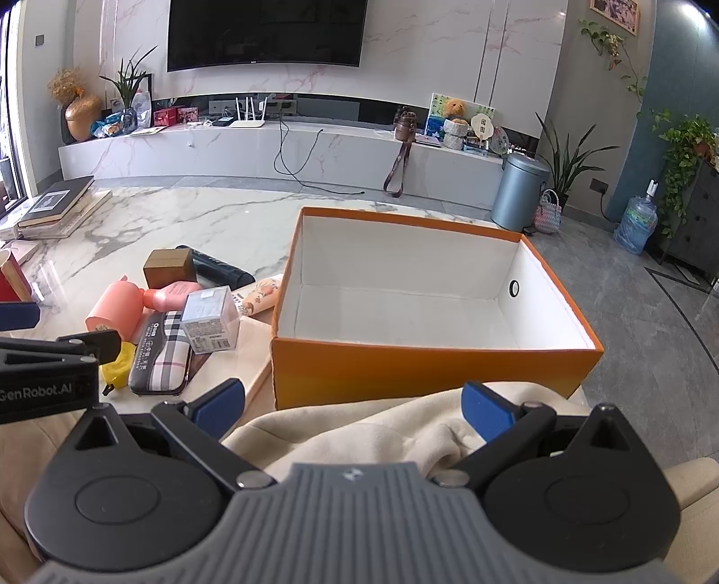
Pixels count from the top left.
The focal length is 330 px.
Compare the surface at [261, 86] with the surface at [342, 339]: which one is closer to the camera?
the surface at [342, 339]

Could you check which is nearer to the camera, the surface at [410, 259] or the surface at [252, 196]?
the surface at [410, 259]

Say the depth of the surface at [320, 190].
1.74 meters

